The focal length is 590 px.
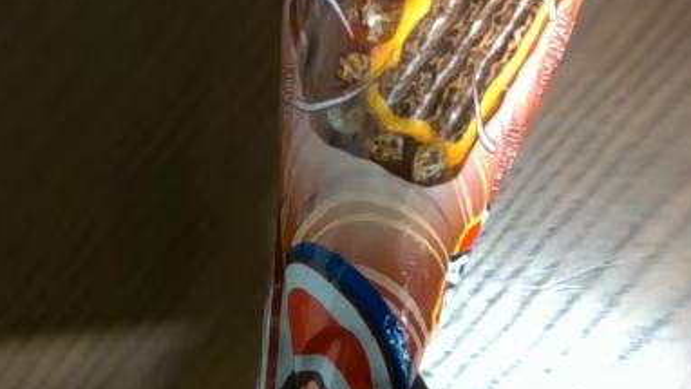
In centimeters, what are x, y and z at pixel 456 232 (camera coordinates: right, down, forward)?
(1.5, 0.5, 7.8)

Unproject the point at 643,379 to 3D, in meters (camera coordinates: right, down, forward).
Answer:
(0.074, 0.046, 0.148)

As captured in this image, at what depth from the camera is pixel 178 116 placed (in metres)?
0.124

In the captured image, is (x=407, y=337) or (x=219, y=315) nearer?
(x=407, y=337)

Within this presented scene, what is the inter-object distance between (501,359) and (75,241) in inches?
3.98

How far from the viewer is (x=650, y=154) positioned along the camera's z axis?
0.139 m

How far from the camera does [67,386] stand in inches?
5.14

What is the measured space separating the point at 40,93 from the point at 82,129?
0.011m

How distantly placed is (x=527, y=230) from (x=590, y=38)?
0.046m

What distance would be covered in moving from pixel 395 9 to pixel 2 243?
100mm

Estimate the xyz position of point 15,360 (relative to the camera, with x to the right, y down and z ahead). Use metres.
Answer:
(-0.072, 0.036, 0.128)

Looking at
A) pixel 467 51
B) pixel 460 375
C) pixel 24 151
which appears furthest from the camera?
pixel 460 375

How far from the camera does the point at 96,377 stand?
0.131m

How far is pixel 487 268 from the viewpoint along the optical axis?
0.452 feet

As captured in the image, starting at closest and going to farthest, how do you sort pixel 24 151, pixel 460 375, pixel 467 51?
1. pixel 467 51
2. pixel 24 151
3. pixel 460 375

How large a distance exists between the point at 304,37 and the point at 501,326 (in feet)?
0.302

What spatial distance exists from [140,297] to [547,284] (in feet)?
0.308

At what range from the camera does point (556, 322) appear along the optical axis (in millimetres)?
143

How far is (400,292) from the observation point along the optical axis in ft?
0.240

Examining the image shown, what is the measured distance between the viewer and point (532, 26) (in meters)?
0.075

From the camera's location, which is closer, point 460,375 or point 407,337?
point 407,337

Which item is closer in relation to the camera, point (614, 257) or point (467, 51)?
point (467, 51)

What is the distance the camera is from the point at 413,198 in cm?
7.5
